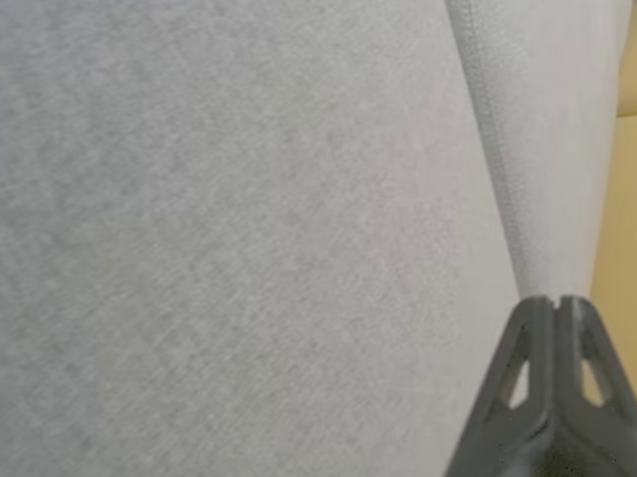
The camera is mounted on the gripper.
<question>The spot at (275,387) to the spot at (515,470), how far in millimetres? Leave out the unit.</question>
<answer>155</answer>
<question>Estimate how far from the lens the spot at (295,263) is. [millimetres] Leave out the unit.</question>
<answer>231</answer>
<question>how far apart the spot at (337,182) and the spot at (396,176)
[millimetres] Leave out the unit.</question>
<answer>49</answer>
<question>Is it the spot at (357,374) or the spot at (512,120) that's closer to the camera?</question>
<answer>spot at (357,374)</answer>
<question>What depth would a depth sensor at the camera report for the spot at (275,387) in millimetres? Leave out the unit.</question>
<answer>218</answer>
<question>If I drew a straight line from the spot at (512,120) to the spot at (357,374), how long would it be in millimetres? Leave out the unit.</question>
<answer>436</answer>
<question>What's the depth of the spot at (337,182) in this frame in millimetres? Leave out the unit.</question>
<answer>257</answer>
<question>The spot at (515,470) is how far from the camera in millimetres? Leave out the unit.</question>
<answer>68</answer>
